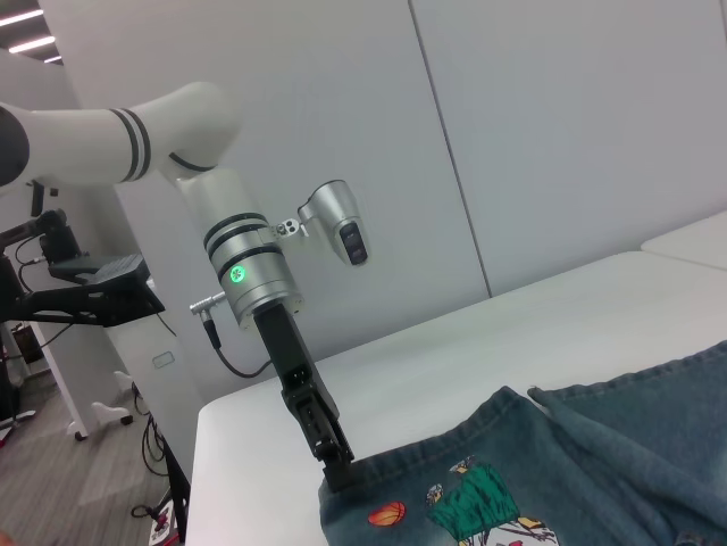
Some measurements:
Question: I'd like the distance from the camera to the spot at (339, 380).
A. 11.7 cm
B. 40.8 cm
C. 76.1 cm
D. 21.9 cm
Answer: C

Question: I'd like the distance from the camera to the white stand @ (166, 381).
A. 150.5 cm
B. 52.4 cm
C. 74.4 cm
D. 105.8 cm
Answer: A

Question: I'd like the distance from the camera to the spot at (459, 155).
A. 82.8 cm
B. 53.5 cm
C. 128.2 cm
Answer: A

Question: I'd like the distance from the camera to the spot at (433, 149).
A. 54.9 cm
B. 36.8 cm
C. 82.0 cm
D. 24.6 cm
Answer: C

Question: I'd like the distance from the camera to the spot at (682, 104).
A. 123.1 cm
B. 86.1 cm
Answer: B

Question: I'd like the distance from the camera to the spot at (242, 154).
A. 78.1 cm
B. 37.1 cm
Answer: A

